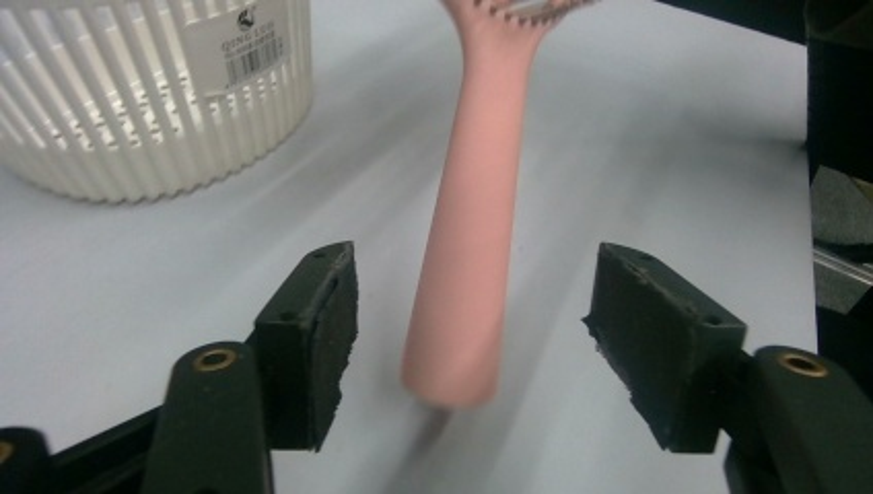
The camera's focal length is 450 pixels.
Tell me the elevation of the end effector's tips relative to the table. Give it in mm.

66

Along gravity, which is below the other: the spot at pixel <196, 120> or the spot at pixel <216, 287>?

spot at pixel <216, 287>

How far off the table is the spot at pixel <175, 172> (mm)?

16

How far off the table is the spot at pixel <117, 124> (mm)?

45

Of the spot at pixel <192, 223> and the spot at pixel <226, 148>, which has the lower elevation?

spot at pixel <192, 223>

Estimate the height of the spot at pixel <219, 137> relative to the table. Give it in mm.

27

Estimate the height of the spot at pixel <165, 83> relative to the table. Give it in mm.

58

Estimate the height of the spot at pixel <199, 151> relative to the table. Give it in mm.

24

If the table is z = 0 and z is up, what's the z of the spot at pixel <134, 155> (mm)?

30

